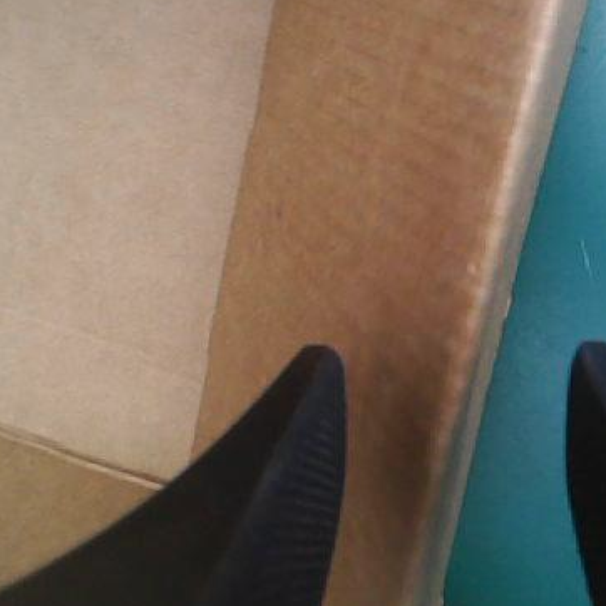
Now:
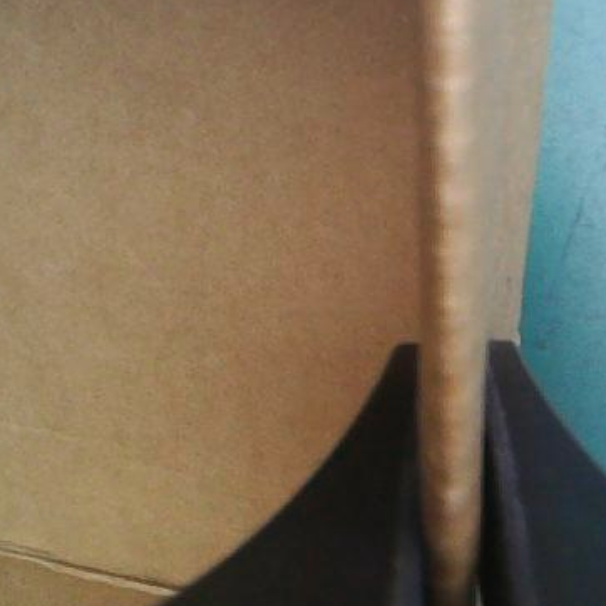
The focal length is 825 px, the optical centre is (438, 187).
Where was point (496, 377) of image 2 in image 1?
on the gripper
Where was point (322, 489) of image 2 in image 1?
on the gripper
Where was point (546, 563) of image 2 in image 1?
on the gripper
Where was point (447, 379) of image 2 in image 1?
moved
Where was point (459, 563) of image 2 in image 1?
moved
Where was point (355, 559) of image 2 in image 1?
on the gripper
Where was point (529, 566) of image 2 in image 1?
on the gripper
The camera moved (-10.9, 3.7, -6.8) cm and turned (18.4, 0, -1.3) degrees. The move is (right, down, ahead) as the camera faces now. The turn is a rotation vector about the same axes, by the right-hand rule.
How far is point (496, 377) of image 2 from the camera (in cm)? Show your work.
Same point in image 1: it moves with the camera, so can't triangulate
Depth ≈ 10.5 cm
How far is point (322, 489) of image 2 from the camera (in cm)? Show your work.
Same point in image 1: it moves with the camera, so can't triangulate
Depth ≈ 8.1 cm
